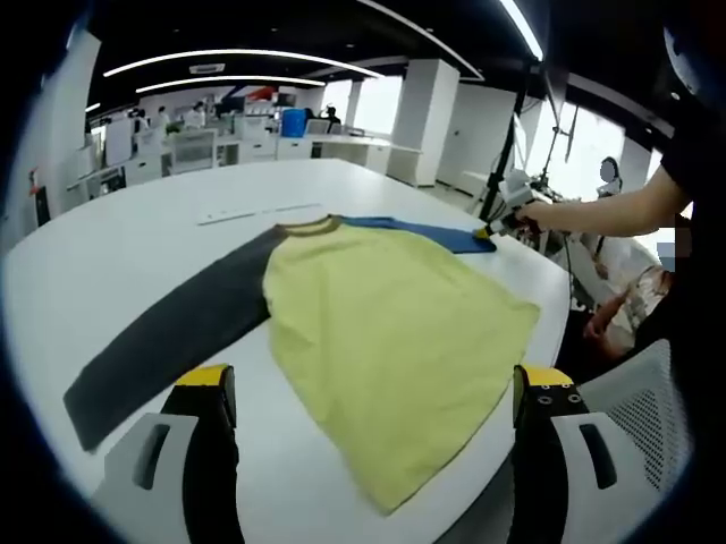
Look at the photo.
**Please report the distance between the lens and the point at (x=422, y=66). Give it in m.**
3.34

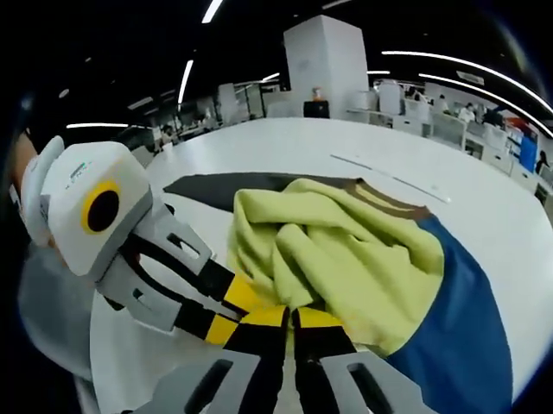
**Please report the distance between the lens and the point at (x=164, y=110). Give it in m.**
3.66

